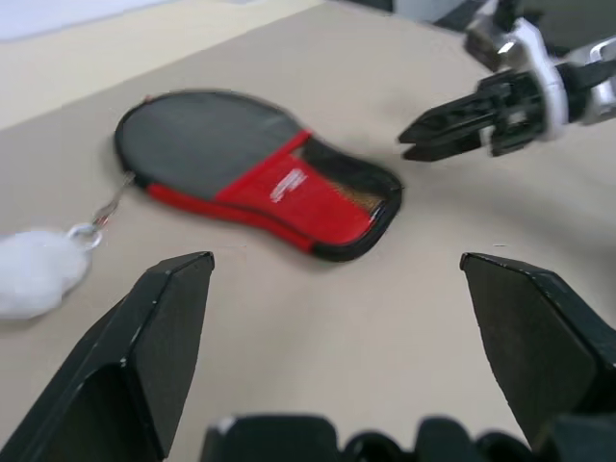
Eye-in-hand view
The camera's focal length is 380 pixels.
farther one between point 483,320 and point 315,205 = point 315,205
the case @ 252,175 z distance from camera (millimetres) = 324
nearer of point 258,95 and point 68,249 = point 68,249
